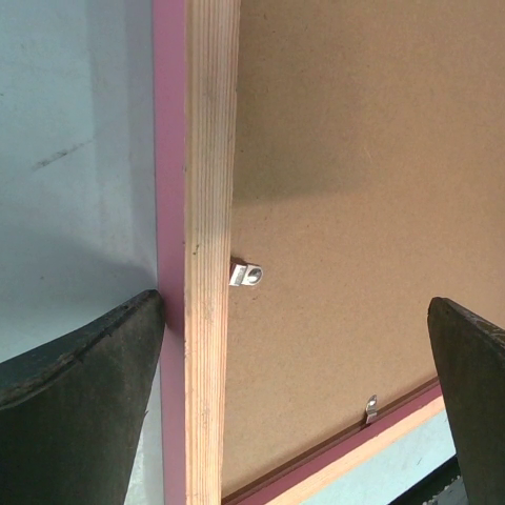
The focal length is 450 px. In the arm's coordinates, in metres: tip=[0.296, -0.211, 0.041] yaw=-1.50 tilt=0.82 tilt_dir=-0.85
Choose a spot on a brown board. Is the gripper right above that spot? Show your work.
Brown board: at (419, 104)
Where the gripper would land: (256, 280)
Gap right in the image ≈ 0.087 m
Gap up in the image ≈ 0.056 m
Image right, in the arm's axes = (cos(yaw), sin(yaw)) = (cos(-1.50), sin(-1.50)) = (0.071, -0.997)
Image up, in the arm's axes = (-sin(yaw), cos(yaw)) = (0.997, 0.071)
Move = gap right × image right + gap up × image up = 0.087 × (0.071, -0.997) + 0.056 × (0.997, 0.071) = (0.062, -0.083) m
New position = tip + move = (0.296, -0.211) + (0.062, -0.083) = (0.358, -0.294) m
Length of the move = √(0.062² + (-0.083)²) = 0.104 m
Lined up (within 0.02 m)? 0.104 ≥ 0.02, so no
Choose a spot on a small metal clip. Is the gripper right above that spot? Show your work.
Small metal clip: at (372, 400)
Where the gripper would land: (256, 280)
Gap right in the image ≈ 0.072 m
Gap up in the image ≈ -0.100 m
Image right, in the arm's axes = (cos(yaw), sin(yaw)) = (cos(-1.50), sin(-1.50)) = (0.071, -0.997)
Image up, in the arm's axes = (-sin(yaw), cos(yaw)) = (0.997, 0.071)
Move = gap right × image right + gap up × image up = 0.072 × (0.071, -0.997) + (-0.100) × (0.997, 0.071) = (-0.095, -0.079) m
New position = tip + move = (0.296, -0.211) + (-0.095, -0.079) = (0.201, -0.290) m
Length of the move = √((-0.095)² + (-0.079)²) = 0.124 m
Lined up (within 0.02 m)? 0.124 ≥ 0.02, so no
